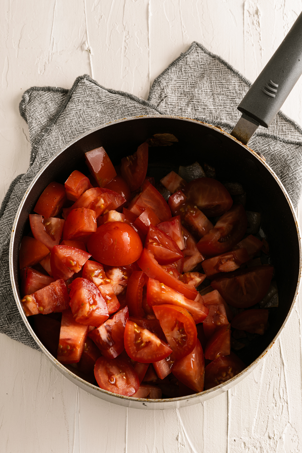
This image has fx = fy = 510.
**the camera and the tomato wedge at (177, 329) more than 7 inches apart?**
yes

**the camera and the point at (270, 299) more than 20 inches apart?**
no

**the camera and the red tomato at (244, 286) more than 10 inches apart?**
yes

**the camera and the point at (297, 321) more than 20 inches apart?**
no

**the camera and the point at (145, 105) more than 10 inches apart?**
yes

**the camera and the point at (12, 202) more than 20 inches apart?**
no

